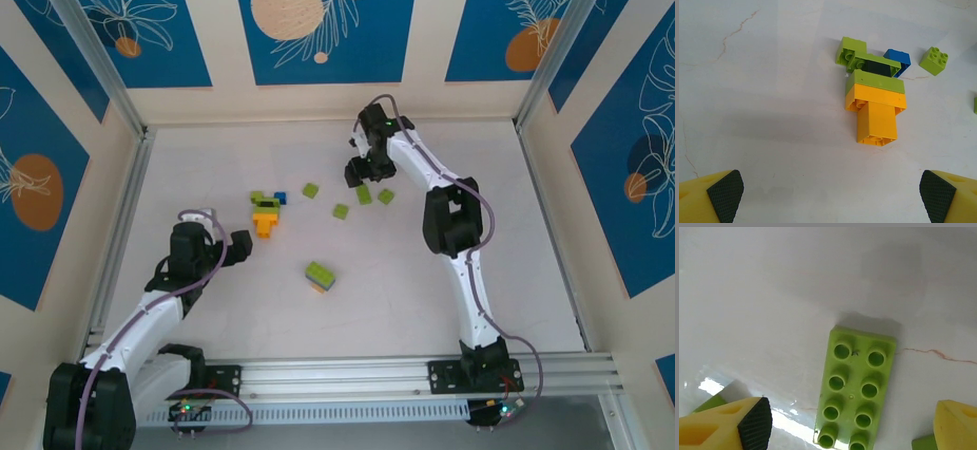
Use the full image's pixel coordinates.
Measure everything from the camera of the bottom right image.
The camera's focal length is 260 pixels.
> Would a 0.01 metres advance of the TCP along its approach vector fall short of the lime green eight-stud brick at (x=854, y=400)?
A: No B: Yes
B
